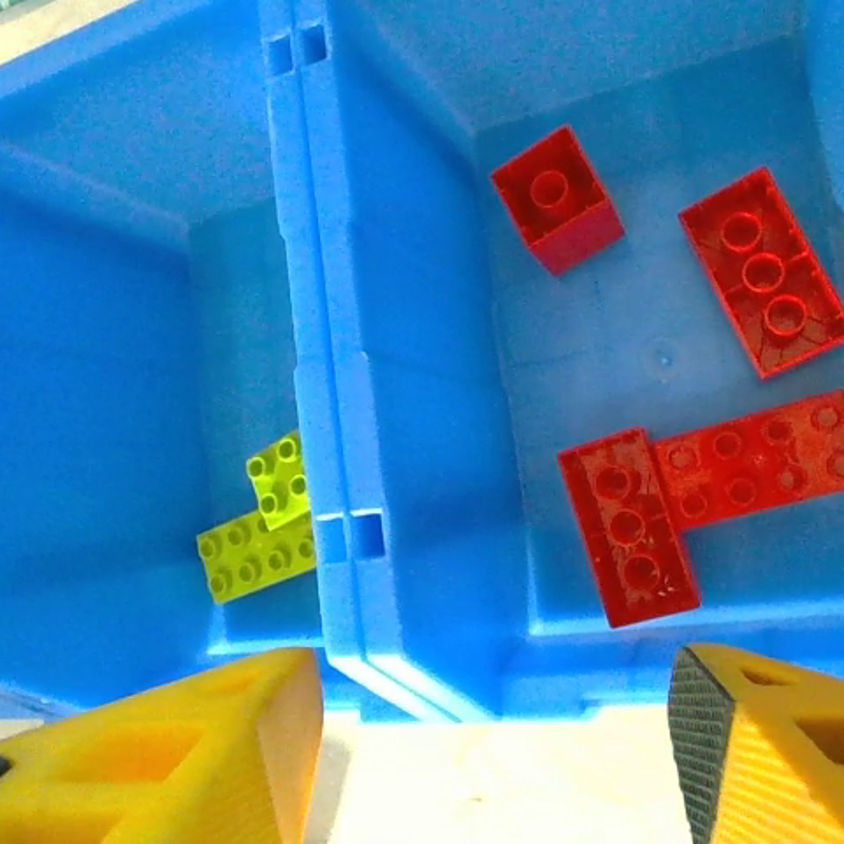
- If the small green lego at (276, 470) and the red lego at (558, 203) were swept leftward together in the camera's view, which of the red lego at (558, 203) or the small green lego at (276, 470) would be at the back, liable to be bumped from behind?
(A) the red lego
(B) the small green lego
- A
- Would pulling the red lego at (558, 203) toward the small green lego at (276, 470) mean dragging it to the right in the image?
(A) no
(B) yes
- A
